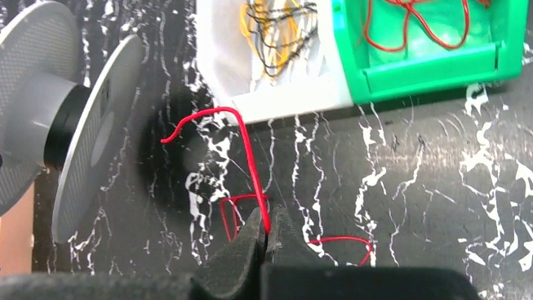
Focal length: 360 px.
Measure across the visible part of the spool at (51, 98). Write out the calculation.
Real size ≈ 17.8 cm
Edge pixels: (2, 214), (79, 33)
Size in the image = sqrt((79 - 2)^2 + (214 - 33)^2) = 197 px
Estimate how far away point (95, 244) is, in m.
0.448
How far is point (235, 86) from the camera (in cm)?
33.5
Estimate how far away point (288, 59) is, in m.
0.335
